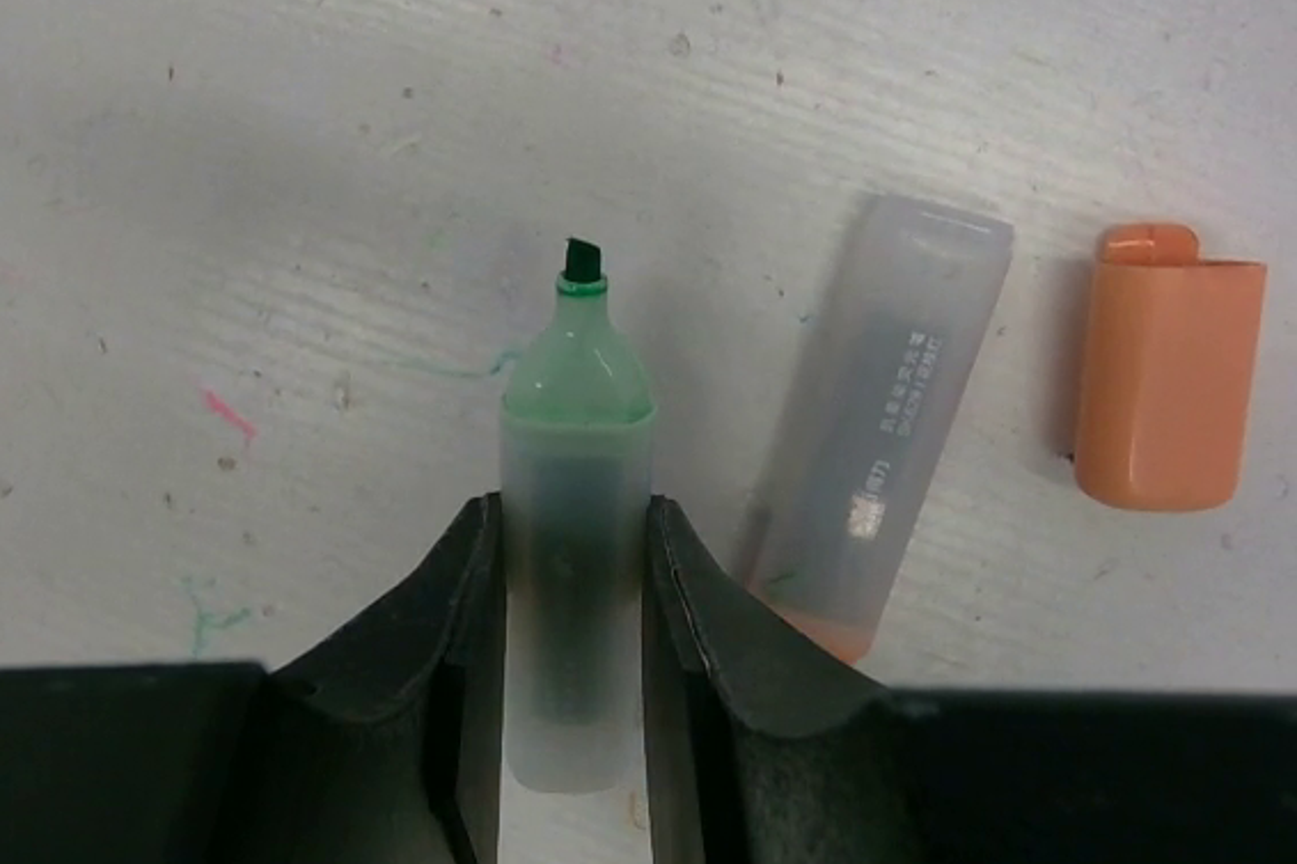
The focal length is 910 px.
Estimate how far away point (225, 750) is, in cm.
3.7
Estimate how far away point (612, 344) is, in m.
0.134
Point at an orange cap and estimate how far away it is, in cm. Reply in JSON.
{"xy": [1176, 315], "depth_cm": 13.5}
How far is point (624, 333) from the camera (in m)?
0.162
